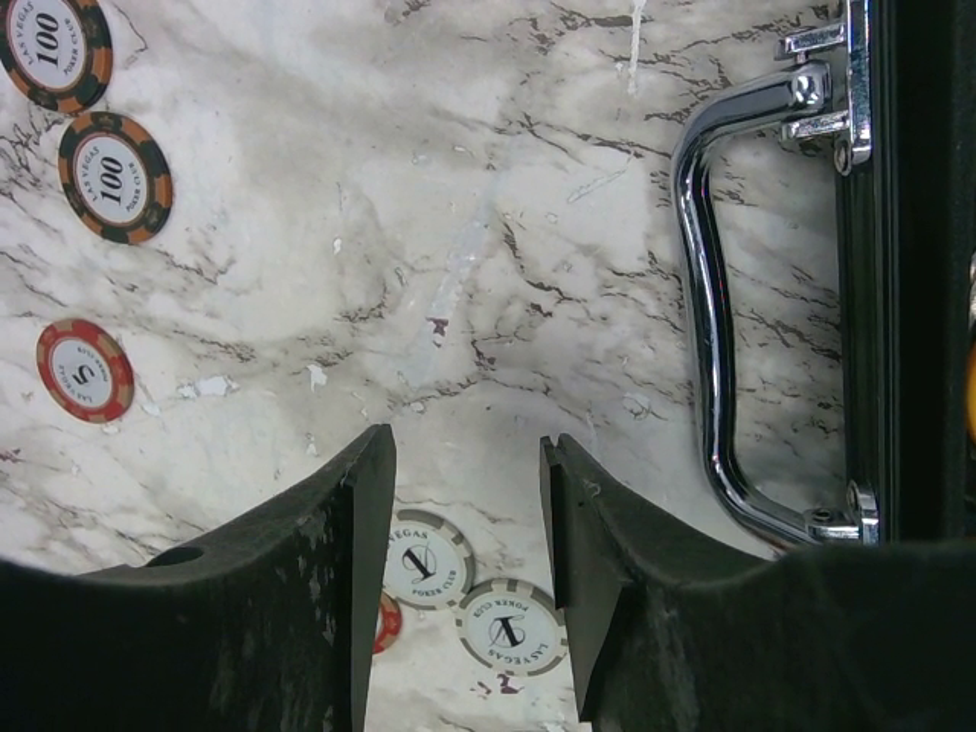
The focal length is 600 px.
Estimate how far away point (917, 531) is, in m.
0.127
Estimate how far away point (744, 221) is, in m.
0.150
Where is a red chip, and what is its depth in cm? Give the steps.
Pixel: (86, 369)
Opposite edges: (44, 330), (125, 411)
Size in the image = √((125 - 44)² + (411 - 330)²) = 115 px
Actual size ≈ 4.1 cm
Depth = focal length · actual size / size in the image = 600 · 4.1 / 115 = 21.4 cm
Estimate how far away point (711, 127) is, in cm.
13.1
